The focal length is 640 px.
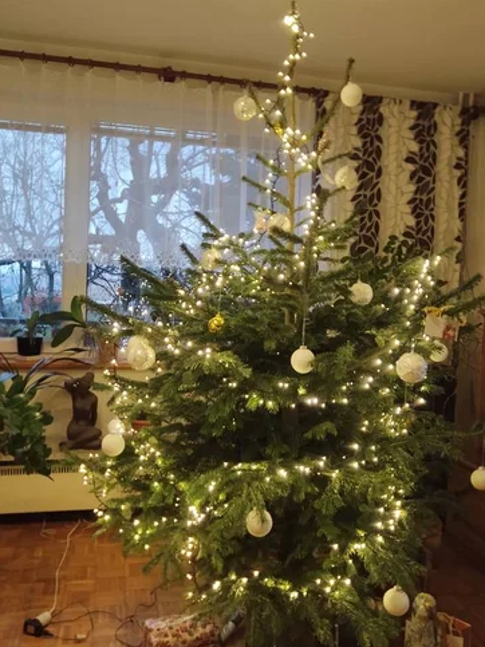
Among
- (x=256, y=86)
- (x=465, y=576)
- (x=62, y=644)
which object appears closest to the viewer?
(x=62, y=644)

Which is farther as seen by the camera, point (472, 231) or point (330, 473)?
point (472, 231)

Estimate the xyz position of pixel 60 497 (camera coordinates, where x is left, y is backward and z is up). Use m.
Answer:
(0.88, -3.13, -0.85)

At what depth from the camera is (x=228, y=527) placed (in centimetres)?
169

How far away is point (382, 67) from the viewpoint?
3.21 m

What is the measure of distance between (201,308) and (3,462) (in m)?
1.75

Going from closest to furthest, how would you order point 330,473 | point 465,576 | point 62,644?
point 330,473
point 62,644
point 465,576

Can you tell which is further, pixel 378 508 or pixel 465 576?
pixel 465 576

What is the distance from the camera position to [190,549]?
1.83m

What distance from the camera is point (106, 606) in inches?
95.6

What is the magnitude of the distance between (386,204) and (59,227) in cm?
173

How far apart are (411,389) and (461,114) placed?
218 cm

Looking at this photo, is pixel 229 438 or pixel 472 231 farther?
pixel 472 231

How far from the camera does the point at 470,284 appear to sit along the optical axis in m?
1.96

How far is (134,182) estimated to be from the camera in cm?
321

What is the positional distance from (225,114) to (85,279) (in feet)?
3.69

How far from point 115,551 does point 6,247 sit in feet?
4.95

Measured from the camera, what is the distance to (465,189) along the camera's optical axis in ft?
11.8

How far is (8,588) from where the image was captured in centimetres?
253

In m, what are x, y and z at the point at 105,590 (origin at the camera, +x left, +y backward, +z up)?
(0.54, -2.55, -1.05)

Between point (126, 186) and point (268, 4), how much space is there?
1.13 m

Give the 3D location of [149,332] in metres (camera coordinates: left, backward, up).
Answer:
(0.26, -1.80, -0.03)

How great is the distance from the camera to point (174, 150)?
3.24m
